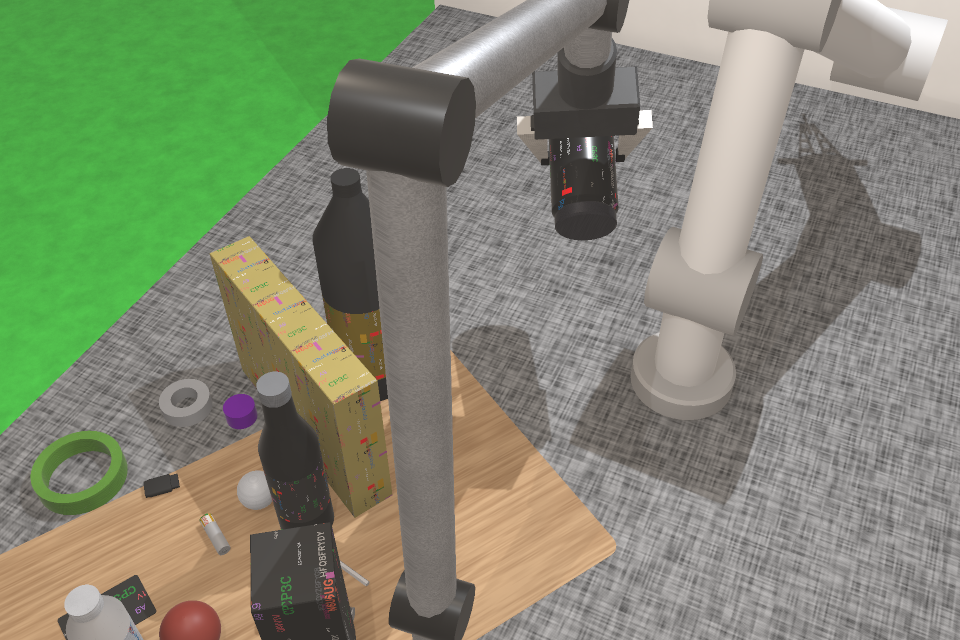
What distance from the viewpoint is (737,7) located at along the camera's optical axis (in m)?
0.84

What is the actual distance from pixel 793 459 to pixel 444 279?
714mm

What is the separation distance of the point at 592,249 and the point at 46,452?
75.7 centimetres

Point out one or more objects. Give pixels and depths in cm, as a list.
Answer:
- cap (240, 411): 112.1 cm

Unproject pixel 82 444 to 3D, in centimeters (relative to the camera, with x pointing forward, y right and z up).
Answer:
(109.8, -46.4, -14.5)

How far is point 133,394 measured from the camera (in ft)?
3.84

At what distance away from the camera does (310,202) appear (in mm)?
1432

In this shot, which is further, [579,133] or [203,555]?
[203,555]

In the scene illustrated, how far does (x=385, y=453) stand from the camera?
1.00 m

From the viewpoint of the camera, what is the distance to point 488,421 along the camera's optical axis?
1.14 metres

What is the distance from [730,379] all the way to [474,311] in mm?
347

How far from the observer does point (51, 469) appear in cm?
108.3

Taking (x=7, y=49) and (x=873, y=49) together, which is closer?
(x=873, y=49)

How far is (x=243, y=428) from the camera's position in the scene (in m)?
1.13

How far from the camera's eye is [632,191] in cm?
144.5

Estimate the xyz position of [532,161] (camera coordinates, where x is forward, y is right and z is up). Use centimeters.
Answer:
(150.1, 8.4, 25.3)

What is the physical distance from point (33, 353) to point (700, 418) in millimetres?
1775

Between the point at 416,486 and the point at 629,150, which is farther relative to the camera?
the point at 629,150
